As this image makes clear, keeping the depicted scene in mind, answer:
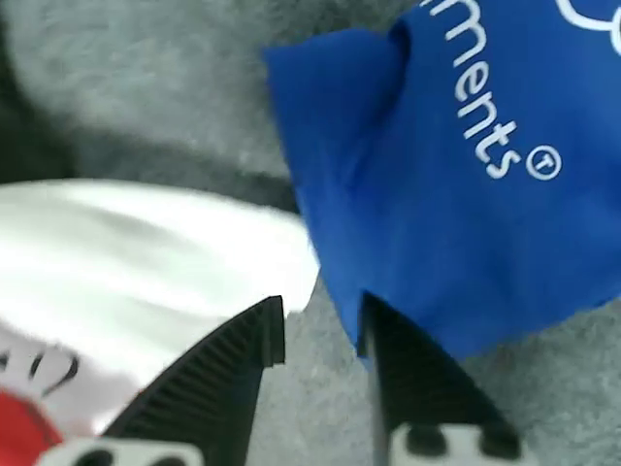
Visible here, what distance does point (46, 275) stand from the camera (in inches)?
5.71

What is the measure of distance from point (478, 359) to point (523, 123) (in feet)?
0.356

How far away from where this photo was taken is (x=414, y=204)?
0.162 m

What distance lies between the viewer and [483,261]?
6.70 inches

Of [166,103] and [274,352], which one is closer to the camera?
[274,352]

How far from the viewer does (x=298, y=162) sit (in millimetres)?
155

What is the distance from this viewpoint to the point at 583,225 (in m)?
0.169

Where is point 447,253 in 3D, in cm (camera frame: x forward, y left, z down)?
(17.0, -5.3, 0.8)

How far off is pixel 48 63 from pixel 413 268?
16.0cm

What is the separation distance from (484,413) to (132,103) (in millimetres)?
158

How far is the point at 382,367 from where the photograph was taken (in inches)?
3.84

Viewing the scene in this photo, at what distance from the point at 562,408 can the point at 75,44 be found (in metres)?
0.266

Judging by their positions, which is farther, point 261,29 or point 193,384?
point 261,29

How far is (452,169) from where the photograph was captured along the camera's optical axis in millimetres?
160

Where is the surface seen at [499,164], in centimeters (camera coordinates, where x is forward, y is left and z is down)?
(16.1, -6.9, -2.5)

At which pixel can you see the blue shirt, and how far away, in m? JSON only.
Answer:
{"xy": [466, 175], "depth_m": 0.162}

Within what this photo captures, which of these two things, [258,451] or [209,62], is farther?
[258,451]

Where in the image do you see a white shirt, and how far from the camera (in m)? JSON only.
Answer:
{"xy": [127, 253], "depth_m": 0.153}

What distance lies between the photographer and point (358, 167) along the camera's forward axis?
0.516ft
